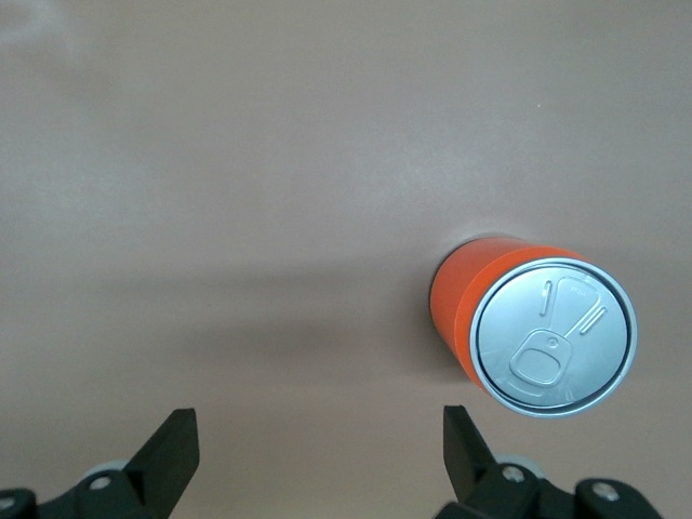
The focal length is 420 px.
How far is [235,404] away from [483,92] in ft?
1.944

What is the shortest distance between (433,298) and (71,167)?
568 mm

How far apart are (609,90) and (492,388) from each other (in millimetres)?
447

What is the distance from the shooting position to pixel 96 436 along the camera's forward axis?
66.9cm

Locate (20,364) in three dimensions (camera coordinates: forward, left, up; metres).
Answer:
(0.662, 0.525, -0.166)

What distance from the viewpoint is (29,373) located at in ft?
2.176

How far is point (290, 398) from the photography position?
2.124 ft

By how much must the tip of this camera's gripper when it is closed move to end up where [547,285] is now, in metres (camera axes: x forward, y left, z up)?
(0.245, -0.206, 0.035)

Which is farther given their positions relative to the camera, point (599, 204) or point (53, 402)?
point (53, 402)

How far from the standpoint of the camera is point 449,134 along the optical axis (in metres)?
0.589

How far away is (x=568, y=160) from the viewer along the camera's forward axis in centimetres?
58.5

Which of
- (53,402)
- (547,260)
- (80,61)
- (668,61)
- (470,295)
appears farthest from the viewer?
(53,402)

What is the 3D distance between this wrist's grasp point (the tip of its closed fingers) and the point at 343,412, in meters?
0.513

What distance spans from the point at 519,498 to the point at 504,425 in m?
0.607

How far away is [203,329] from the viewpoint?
25.23 inches

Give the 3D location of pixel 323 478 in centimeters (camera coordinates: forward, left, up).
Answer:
(66.1, 3.9, -34.5)

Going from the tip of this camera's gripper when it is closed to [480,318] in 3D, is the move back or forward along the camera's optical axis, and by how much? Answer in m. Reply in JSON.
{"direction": "forward", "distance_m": 0.253}

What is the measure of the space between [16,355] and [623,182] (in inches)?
37.63

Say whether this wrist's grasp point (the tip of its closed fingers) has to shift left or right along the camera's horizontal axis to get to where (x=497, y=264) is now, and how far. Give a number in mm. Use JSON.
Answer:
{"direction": "right", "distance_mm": 167}

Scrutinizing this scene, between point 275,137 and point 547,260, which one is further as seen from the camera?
point 275,137

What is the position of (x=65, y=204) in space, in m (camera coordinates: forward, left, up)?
(0.629, 0.430, 0.085)

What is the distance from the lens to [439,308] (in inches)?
21.17

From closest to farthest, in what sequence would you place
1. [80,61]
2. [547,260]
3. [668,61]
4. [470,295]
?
[547,260]
[470,295]
[668,61]
[80,61]

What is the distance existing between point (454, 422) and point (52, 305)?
71.6cm

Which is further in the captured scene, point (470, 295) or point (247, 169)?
point (247, 169)

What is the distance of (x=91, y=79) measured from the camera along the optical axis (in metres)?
0.605

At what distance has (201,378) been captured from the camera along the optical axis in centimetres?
65.0
